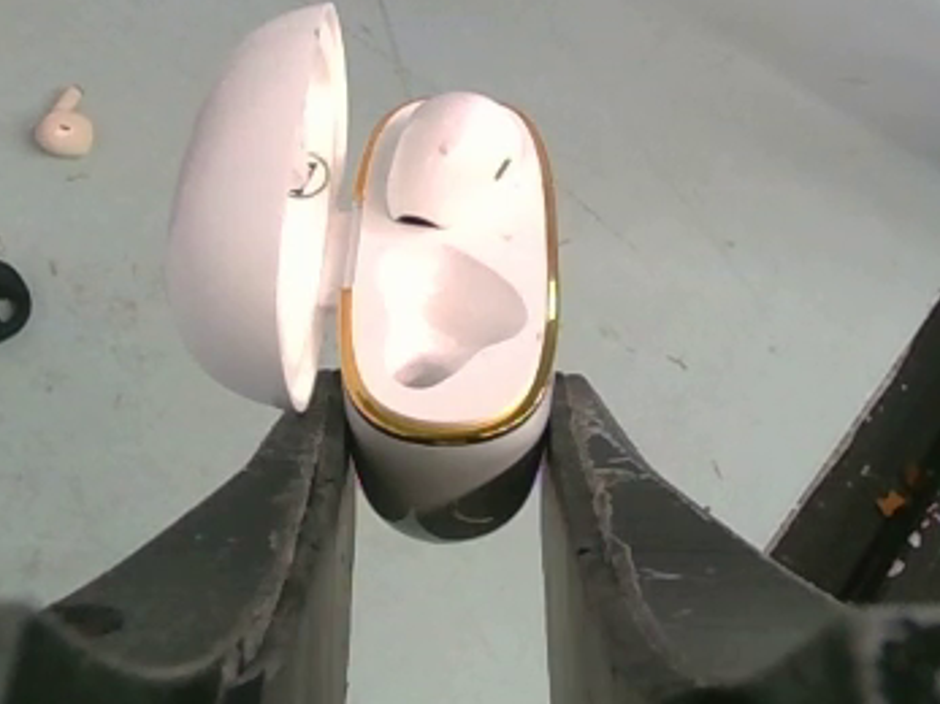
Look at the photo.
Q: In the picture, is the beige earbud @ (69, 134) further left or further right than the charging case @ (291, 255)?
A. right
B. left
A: B. left
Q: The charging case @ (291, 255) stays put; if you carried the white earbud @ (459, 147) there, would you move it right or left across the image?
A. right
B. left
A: B. left
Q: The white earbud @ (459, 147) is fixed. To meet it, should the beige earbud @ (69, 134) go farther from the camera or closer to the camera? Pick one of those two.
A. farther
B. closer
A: B. closer
